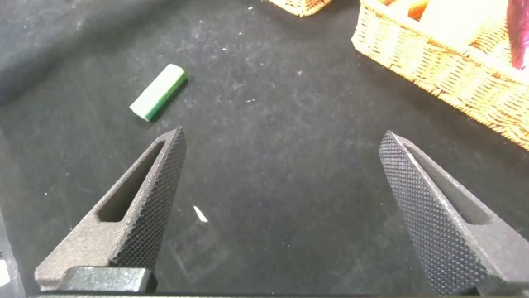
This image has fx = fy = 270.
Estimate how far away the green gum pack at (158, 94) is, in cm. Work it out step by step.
Physical size ~ 8.4 cm
Opposite edges: (138, 116), (182, 68)
Apparent size = sqrt((182 - 138)**2 + (116 - 68)**2) = 65 px
Distance = focal length * physical size / apparent size = 270 * 8.4 / 65 = 34.9 cm
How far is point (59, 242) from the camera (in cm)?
29.5
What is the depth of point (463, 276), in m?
0.077
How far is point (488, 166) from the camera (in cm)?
25.2
